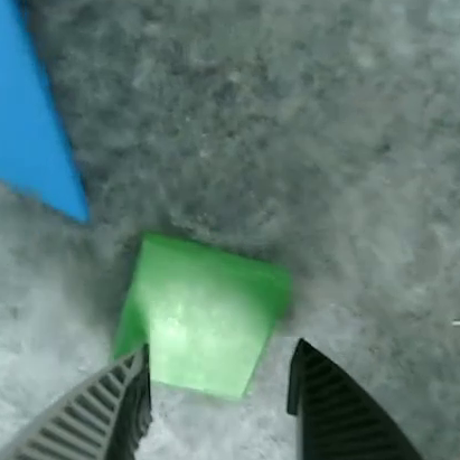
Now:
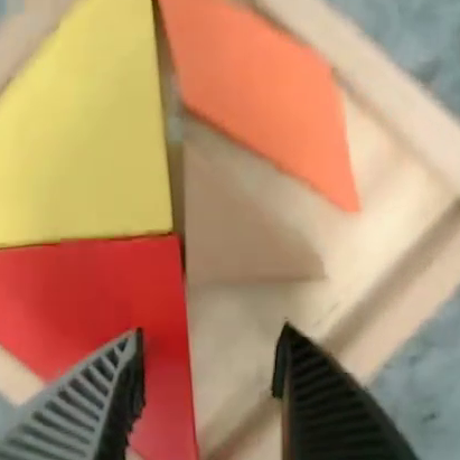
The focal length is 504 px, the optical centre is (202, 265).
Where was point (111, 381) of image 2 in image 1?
on the gripper
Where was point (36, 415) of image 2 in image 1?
on the gripper
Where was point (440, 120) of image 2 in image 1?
out of view
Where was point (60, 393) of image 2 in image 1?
on the gripper
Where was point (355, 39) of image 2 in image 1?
out of view
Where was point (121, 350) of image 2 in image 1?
on the gripper
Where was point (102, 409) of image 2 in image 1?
on the gripper
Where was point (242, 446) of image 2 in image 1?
out of view
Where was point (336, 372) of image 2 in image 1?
on the gripper
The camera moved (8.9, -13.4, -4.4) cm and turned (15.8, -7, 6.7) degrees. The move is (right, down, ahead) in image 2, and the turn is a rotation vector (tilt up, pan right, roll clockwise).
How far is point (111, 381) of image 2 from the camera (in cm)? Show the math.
In image 1: it moves with the camera, so can't triangulate
Estimated depth ≈ 10.3 cm
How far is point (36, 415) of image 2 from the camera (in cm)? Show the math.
In image 1: it moves with the camera, so can't triangulate
Estimated depth ≈ 9.2 cm
